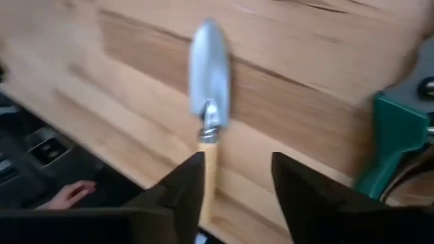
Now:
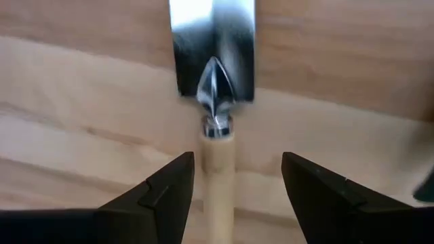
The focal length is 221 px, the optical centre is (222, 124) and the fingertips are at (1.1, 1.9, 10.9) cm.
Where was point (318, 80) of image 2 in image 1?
[268, 124]
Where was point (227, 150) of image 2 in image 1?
[213, 151]
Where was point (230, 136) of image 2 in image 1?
[216, 143]
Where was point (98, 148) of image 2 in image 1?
[148, 127]
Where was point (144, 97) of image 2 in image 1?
[173, 107]
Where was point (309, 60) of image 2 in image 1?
[263, 112]
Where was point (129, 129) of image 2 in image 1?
[165, 122]
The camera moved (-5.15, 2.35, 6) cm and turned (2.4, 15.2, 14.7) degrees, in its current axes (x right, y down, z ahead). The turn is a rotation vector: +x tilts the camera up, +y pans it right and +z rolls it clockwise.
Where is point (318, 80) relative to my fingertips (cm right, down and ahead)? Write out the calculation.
Same point in image 1: (268, 124)
Lens distortion: small
Without the rotation = (268, 124) rotated by (-2.4, -15.2, -14.7) degrees = (209, 129)
Disparity in x = 209 - 318 = -109 px
Pixels from centre = 209 - 222 = -13 px
Depth = (focal length · move right - pixels from centre · move ahead) / disparity = (221 · (-5.15) - (-13) · 6) / (-109) = (-1138.15 - (-78)) / (-109) = -1060.15 / (-109) = 9.7 cm
Right of the camera = (x - centre x) · depth / focal length = (318 - 222) · 9.7 / 221 = 4.2 cm
Down from the camera = (y - centre y) · depth / focal length = (80 - 124) · 9.7 / 221 = -1.9 cm
Offset = (right, down, depth) - fingertips = (4.2, -1.9, 9.7) - (1.1, 1.9, 10.9) = (3.1, -3.8, -1.2) cm
Between the fingers? no
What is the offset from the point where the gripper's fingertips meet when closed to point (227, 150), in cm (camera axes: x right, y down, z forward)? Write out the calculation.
Same point in image 1: (213, 151)
Lens distortion: small
Without the rotation = (213, 151) rotated by (-2.4, -15.2, -14.7) degrees = (162, 171)
Disparity in x = 162 - 227 = -65 px
Pixels from centre = 162 - 222 = -60 px
Depth = (focal length · move right - pixels from centre · move ahead) / disparity = (221 · (-5.15) - (-60) · 6) / (-65) = (-1138.15 - (-360)) / (-65) = -778.15 / (-65) = 12.0 cm
Right of the camera = (x - centre x) · depth / focal length = (227 - 222) · 12.0 / 221 = 0.3 cm
Down from the camera = (y - centre y) · depth / focal length = (150 - 124) · 12.0 / 221 = 1.4 cm
Offset = (right, down, depth) - fingertips = (0.3, 1.4, 12.0) - (1.1, 1.9, 10.9) = (-0.8, -0.5, 1.1) cm
Between the fingers? maybe
